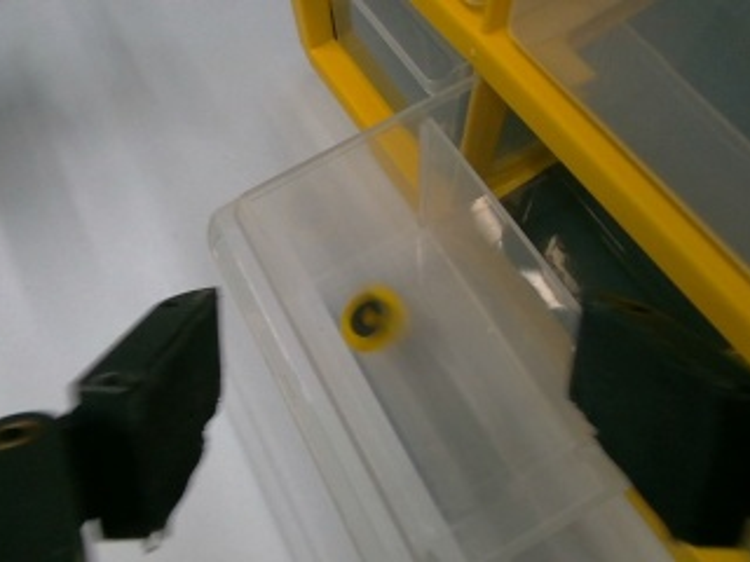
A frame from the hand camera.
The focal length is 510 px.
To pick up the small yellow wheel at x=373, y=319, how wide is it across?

The span of the small yellow wheel at x=373, y=319 from edge to edge is 32 millimetres.

